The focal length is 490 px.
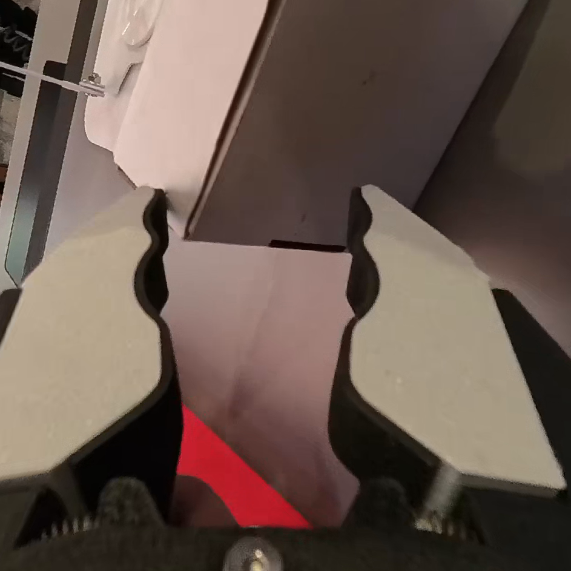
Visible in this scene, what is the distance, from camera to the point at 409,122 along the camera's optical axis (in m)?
0.162

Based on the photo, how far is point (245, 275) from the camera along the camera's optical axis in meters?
0.273

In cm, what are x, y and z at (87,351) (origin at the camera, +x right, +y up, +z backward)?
(-3.2, -1.0, -7.8)

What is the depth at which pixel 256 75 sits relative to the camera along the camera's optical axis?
4.58 inches

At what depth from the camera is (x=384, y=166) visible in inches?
6.55

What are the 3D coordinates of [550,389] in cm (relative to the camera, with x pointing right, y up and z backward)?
(3.8, -1.4, -7.7)

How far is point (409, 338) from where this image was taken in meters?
0.083

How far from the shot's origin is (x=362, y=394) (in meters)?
0.074

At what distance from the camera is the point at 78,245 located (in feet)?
0.324

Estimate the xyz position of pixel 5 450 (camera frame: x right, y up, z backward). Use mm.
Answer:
(-37, -21, -64)

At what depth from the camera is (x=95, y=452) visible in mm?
65

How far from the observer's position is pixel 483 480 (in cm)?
6.6
